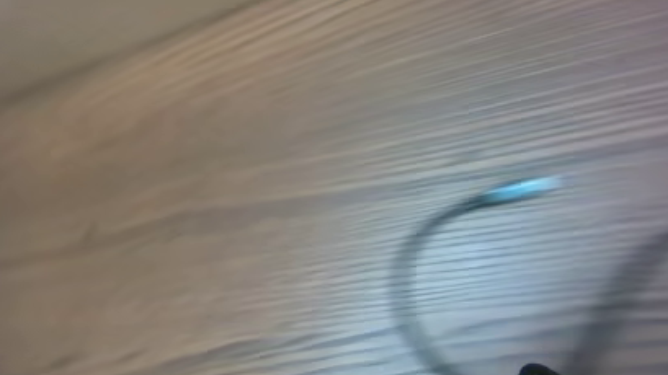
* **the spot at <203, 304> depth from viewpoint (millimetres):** 378
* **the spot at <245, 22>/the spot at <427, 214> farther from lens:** spot at <245, 22>
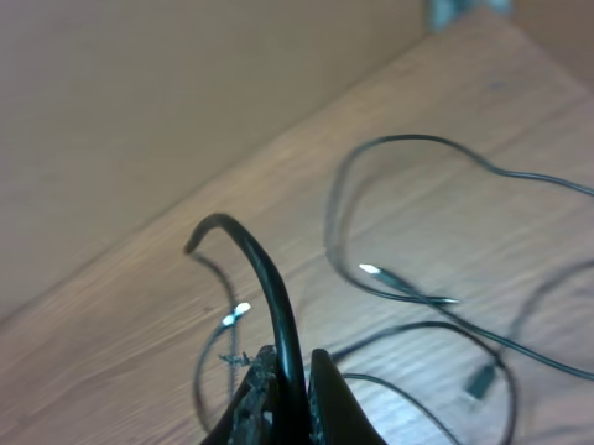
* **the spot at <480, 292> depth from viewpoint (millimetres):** 342
